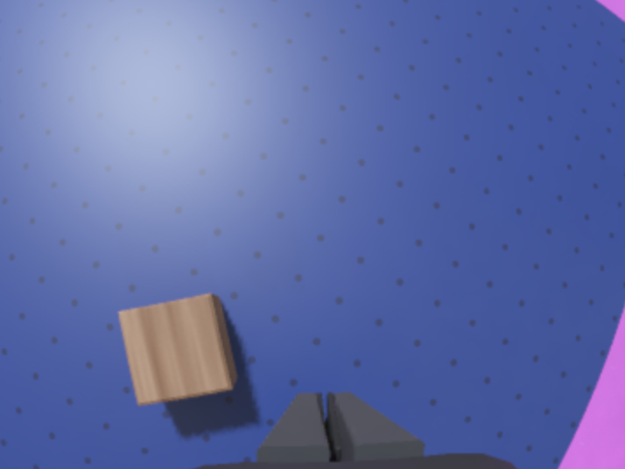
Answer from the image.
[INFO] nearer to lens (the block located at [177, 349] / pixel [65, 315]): the block located at [177, 349]
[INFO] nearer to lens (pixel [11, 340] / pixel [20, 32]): pixel [11, 340]
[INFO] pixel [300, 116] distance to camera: 18 centimetres
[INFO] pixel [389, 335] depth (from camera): 17 centimetres
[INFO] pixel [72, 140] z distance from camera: 17 centimetres
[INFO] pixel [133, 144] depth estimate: 17 centimetres
